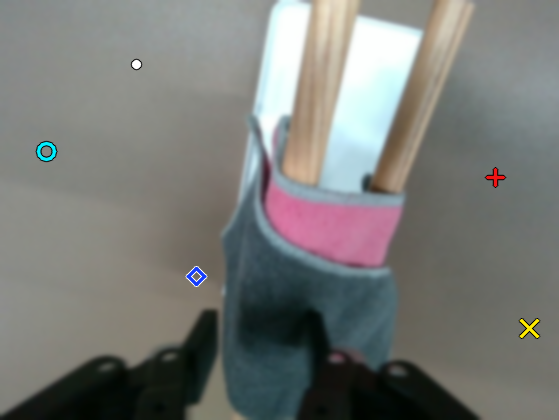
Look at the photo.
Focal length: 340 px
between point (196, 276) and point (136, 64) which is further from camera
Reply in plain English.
Probably point (196, 276).
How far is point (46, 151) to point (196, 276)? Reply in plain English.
Best guess: 6.1in.
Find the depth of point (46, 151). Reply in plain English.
Around 10.4in.
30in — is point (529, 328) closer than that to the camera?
yes
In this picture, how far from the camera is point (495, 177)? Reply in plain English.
Point (495, 177) sits about 9.8in away.
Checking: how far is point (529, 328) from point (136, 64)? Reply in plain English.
Around 15.4in.
